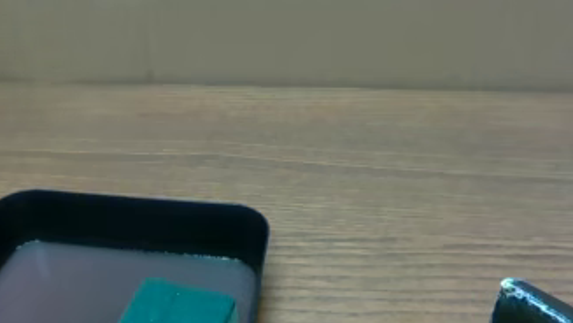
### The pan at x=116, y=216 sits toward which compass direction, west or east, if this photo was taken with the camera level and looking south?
East.

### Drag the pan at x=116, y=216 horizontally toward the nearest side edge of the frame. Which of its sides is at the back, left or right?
Right.

